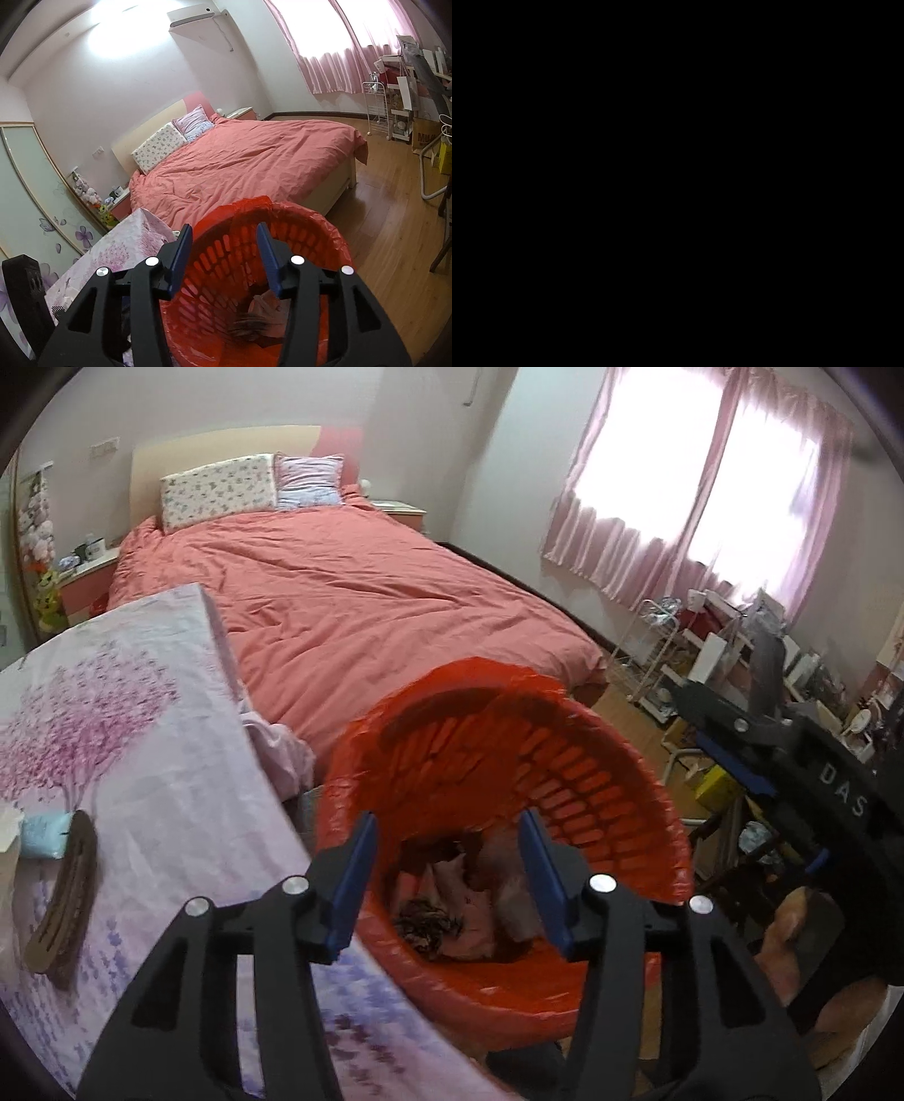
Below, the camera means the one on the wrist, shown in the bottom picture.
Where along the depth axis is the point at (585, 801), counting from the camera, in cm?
It's about 33.4 centimeters away.
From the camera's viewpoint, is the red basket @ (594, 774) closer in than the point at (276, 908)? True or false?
false
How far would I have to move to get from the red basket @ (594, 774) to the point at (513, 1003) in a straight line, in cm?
Estimated: 23.4 centimeters.
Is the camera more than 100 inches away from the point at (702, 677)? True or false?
false
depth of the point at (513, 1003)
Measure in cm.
The depth is 14.0 centimeters.
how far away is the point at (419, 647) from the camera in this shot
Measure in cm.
Close to 76.1 centimeters.
